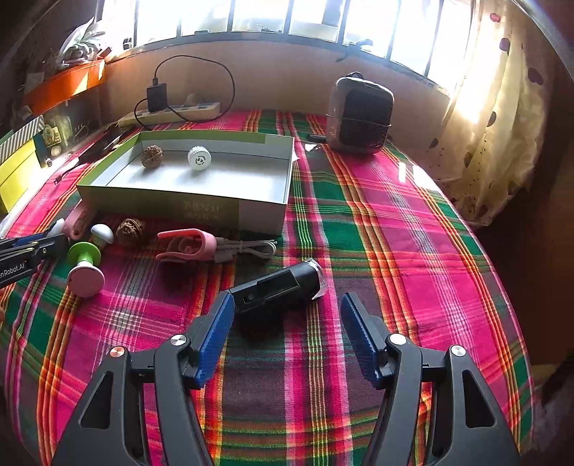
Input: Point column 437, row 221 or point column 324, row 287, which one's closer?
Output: Point column 324, row 287.
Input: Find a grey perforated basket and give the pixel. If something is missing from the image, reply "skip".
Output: skip
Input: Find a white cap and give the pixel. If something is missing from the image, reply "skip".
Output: column 199, row 157
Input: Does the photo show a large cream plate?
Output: No.
